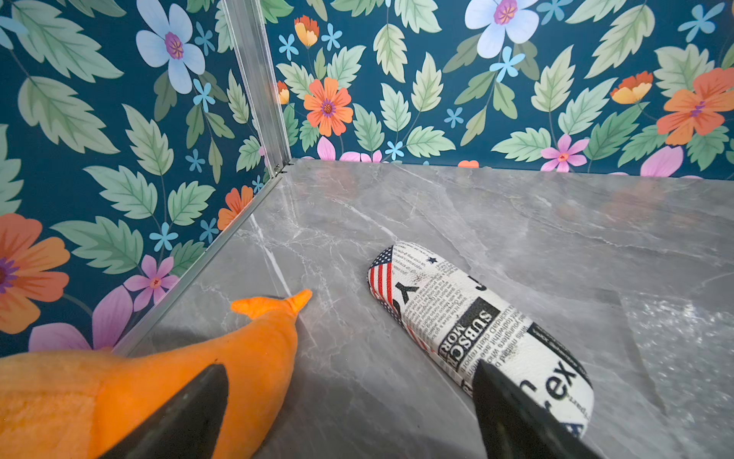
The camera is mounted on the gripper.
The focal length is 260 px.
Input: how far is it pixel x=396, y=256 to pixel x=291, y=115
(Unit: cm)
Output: 36.9
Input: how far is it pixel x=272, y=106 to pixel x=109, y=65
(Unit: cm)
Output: 23.5
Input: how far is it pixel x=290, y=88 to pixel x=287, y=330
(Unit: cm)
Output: 40.9
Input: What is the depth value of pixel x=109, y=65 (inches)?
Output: 9.7
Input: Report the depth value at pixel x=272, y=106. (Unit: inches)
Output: 18.0
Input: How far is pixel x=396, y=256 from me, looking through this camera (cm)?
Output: 22.9
